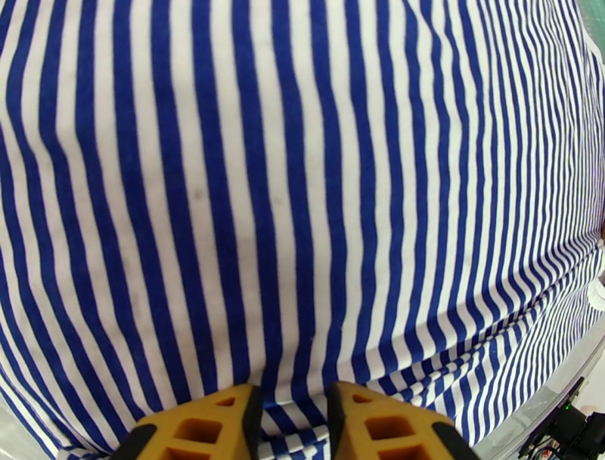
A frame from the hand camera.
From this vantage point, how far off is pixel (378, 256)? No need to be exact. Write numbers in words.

nine centimetres

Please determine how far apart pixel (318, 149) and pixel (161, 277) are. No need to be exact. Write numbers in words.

five centimetres

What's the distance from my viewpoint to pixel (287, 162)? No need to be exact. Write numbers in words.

eight centimetres

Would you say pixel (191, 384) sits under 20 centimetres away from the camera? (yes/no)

yes

